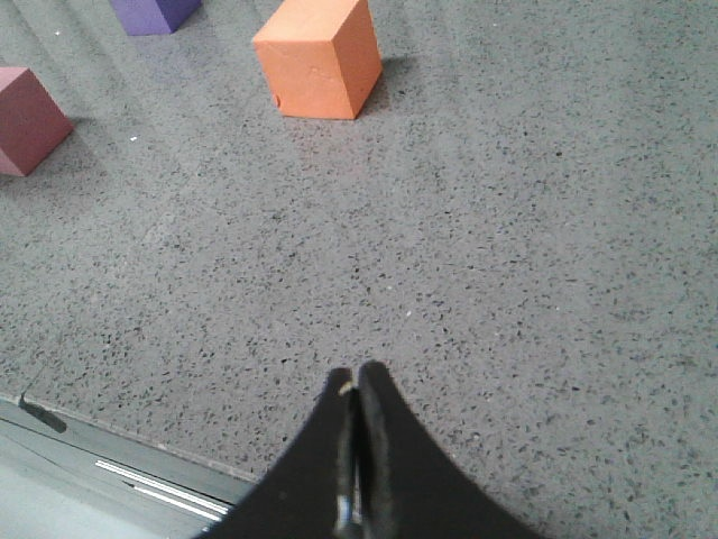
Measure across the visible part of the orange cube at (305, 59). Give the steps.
Physical size ≈ 8.3 cm
Endpoints: (259, 59), (379, 59)
Apparent size = 379 − 259 = 120 px
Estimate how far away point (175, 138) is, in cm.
41.5
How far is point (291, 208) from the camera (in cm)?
32.8
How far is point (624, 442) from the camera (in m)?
0.196
